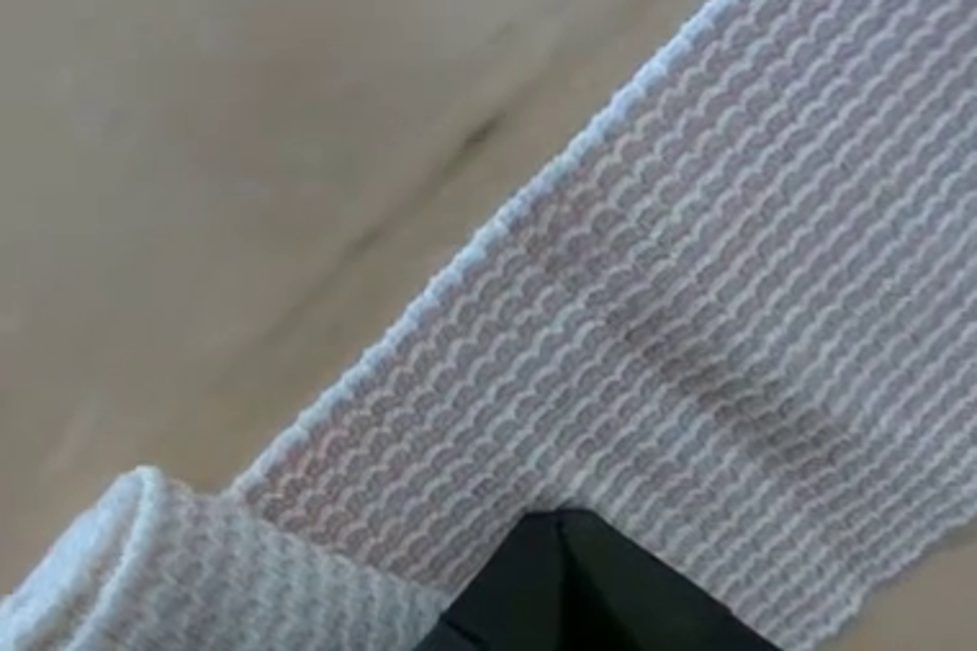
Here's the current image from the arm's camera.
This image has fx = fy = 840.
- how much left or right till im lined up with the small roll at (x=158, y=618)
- 1.6 inches left
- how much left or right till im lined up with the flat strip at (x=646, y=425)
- 0.4 inches right
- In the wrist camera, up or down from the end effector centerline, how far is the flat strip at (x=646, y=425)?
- 0.9 inches up
